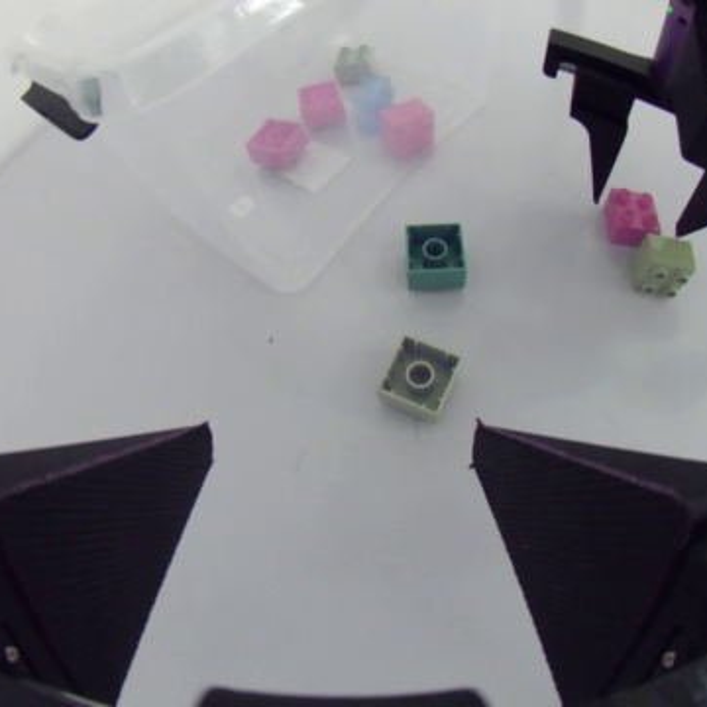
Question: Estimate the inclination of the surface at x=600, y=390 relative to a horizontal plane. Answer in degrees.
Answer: ~0°

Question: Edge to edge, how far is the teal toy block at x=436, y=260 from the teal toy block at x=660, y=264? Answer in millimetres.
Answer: ~104 millimetres

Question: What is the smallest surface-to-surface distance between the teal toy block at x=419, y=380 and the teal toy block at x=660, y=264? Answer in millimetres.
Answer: ~120 millimetres

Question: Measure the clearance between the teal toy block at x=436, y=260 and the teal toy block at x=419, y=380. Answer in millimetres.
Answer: ~36 millimetres

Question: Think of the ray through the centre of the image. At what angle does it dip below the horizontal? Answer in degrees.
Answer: ~67°

